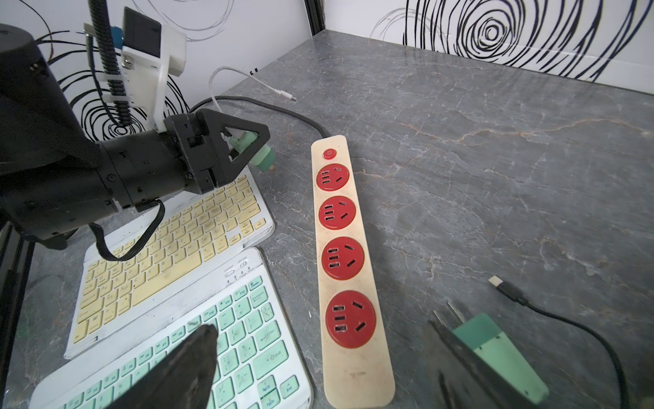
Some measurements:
Q: lateral offset of the green adapter from the end effector's fingertips. Measure in centimetres.
=> left 7.5
Are the gripper and the power strip aligned to within 4 cm? (Y/N)
=> Y
How far must the jaws travel forward to reach the level of the power strip in centimetres? Digits only.
=> 11.9
Report the distance the green adapter lies ahead of the fingertips along the gripper's heading. Measure in centimetres. Digits only.
=> 20.8
For the green adapter, give the up-or-down offset from the gripper's boresight in the wrist image. Measure in centimetres.
=> up 1.0
